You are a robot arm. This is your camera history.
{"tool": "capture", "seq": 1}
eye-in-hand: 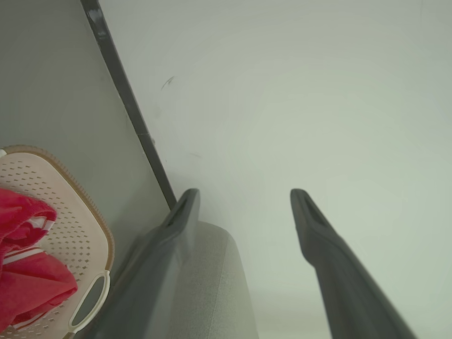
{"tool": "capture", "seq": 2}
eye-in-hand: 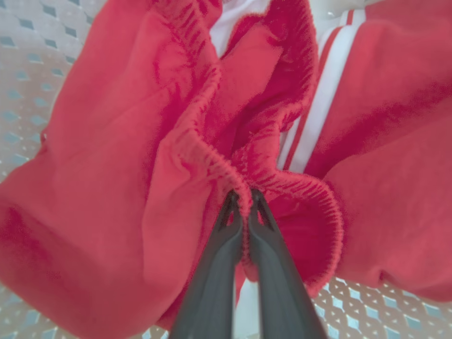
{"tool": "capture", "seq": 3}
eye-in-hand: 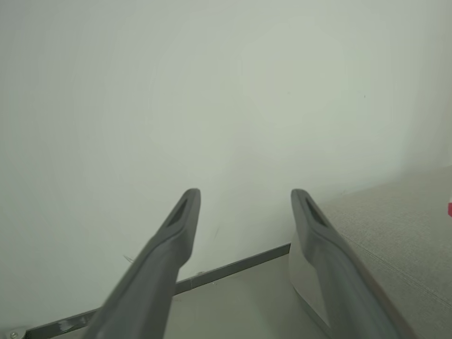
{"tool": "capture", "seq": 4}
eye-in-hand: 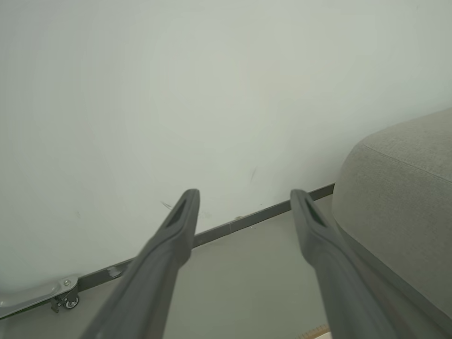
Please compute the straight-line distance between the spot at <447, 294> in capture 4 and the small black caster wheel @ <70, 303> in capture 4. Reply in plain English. Estimated: 0.872 meters.
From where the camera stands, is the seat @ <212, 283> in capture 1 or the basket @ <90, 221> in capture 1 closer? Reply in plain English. The basket is closer to the camera.
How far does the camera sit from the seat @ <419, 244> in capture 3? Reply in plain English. I'd estimate 0.375 meters.
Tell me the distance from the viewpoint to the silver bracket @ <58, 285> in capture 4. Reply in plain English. It's roughly 0.620 meters from the lens.
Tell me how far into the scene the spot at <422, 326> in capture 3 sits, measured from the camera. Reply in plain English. 0.302 meters or so.
